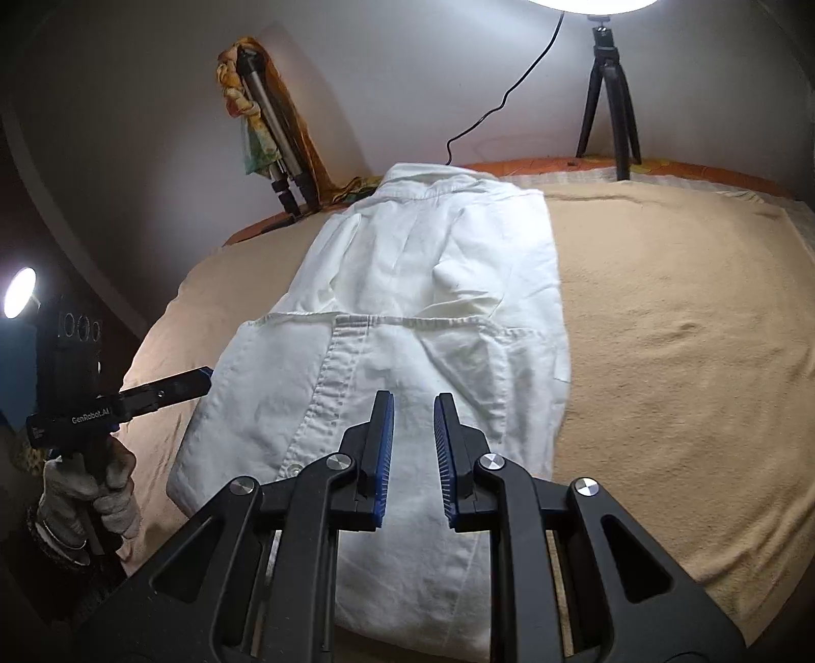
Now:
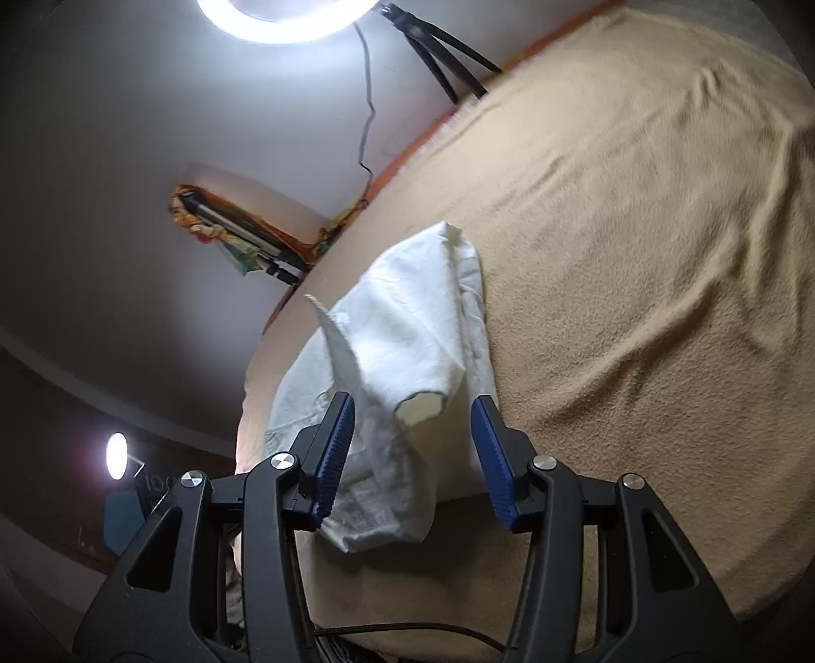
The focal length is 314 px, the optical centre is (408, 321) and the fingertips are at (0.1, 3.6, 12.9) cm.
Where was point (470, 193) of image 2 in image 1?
[579, 282]
